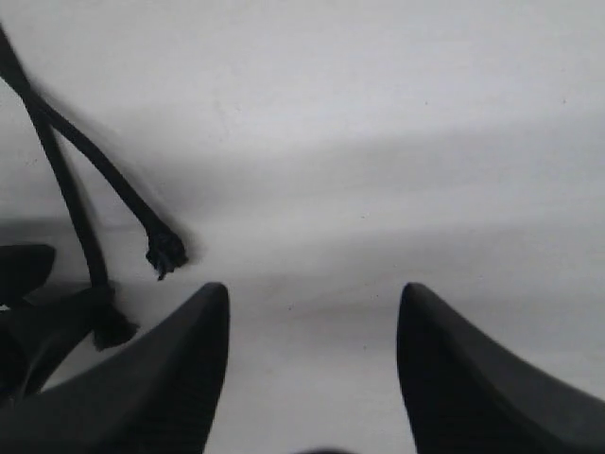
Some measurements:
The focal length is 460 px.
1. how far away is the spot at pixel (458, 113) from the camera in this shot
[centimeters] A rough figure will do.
21cm
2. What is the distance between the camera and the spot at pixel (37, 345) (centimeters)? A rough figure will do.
18cm
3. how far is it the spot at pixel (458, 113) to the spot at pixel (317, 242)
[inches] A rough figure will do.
3in
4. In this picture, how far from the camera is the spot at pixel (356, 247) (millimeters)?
221mm
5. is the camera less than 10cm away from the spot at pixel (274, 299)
no
